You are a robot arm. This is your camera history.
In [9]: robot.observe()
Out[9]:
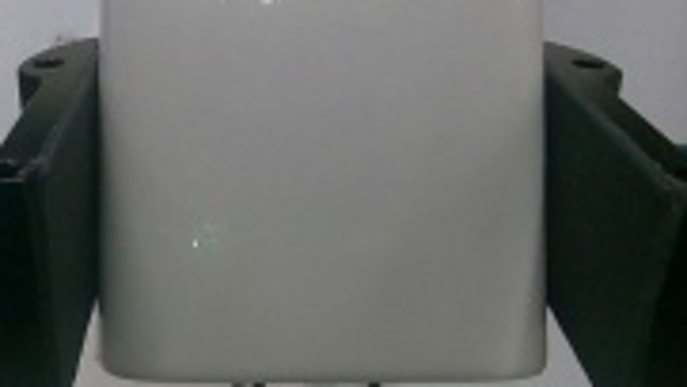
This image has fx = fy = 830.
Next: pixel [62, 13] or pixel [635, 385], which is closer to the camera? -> Pixel [635, 385]
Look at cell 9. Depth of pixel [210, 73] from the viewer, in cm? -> 7.6 cm
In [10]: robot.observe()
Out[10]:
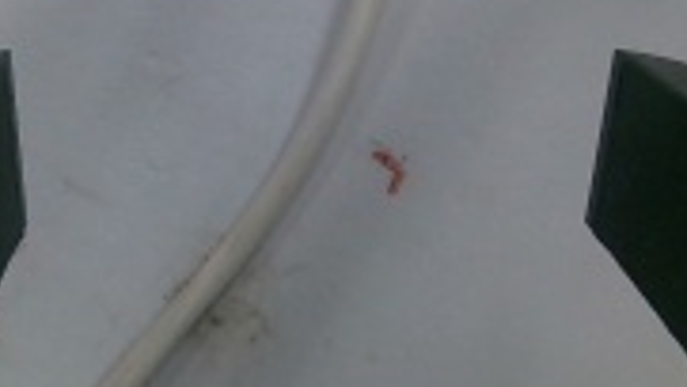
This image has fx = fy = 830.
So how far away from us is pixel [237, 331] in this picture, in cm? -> 20.4 cm
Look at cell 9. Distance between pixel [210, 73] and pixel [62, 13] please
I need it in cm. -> 25.3 cm
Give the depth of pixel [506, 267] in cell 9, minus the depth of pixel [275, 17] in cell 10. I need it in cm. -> -11.3 cm
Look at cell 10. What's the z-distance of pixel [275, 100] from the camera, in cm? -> 20.2 cm
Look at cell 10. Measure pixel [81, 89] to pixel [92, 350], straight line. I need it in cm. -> 6.5 cm
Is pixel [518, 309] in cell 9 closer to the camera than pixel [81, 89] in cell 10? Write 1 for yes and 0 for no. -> 1
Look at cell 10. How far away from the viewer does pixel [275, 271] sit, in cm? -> 20.4 cm
